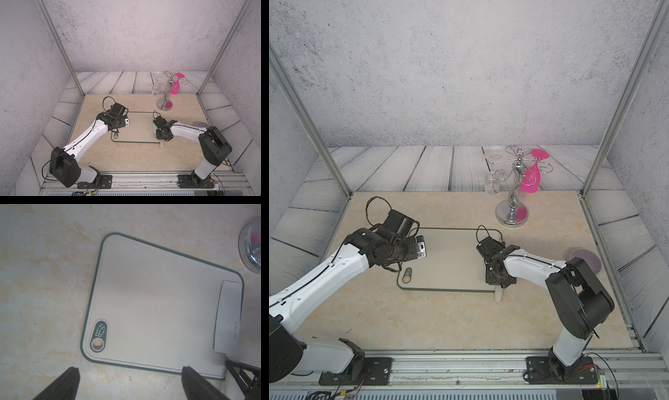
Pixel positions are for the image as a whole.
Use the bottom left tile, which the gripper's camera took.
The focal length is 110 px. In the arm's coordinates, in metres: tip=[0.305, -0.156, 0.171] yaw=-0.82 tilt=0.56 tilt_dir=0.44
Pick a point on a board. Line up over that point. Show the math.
Board: pixel (152, 305)
Spot straight below the gripper: (111, 331)
Gap right in the picture ≈ 0.099 m
Gap up in the picture ≈ 0.055 m
Picture right, in the arm's axes = (cos(yaw), sin(yaw)) = (cos(-0.82), sin(-0.82)) = (0.682, -0.731)
Picture up, in the arm's axes = (-sin(yaw), cos(yaw)) = (0.731, 0.682)
Move = gap right * picture right + gap up * picture up = 0.099 * (0.682, -0.731) + 0.055 * (0.731, 0.682) = (0.108, -0.035) m
Goal = tip + move = (0.305, -0.156) + (0.108, -0.035) = (0.413, -0.191) m
Distance to move = sqrt(0.108^2 + (-0.035)^2) = 0.114 m
Lined up already (within 0.02 m)? 0.114 >= 0.02, so no
